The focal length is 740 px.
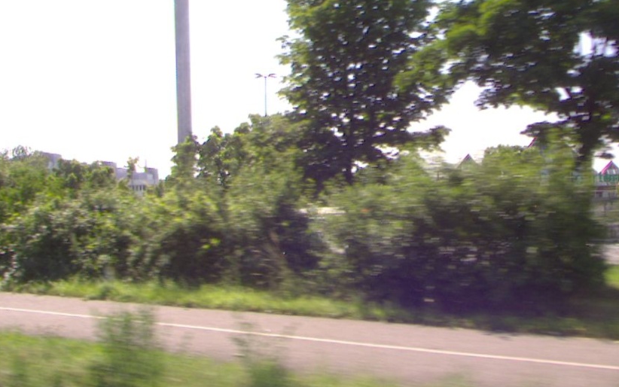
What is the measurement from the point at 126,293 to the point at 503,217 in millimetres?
7319

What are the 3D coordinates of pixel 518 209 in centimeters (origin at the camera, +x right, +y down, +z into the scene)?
(312, 24, 1092)

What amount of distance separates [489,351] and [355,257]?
4.65m

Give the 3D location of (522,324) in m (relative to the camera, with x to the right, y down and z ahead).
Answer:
(2.90, 1.70, 9.83)

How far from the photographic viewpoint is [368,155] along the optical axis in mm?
19619

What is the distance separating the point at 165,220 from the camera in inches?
629

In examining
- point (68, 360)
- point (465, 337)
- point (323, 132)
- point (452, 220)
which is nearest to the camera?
point (68, 360)

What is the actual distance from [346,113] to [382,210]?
7.28 metres

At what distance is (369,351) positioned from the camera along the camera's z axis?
8267 millimetres

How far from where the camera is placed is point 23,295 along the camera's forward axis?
15542 millimetres

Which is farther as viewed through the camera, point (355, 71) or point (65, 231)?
point (355, 71)

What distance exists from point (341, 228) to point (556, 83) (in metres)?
4.75

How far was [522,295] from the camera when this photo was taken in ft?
35.2

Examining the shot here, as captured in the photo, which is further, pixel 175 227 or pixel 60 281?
pixel 60 281

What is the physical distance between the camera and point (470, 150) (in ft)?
39.9

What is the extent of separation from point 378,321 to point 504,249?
221 cm

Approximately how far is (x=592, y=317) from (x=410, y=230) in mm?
2938

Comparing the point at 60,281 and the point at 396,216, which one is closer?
the point at 396,216

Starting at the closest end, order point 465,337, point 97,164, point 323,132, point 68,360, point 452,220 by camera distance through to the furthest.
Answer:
point 68,360 < point 465,337 < point 452,220 < point 323,132 < point 97,164

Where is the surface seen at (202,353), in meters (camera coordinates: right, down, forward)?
(-1.19, 1.73, 8.28)

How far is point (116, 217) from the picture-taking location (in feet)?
55.1

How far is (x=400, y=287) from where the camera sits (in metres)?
11.8

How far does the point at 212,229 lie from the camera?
49.4ft
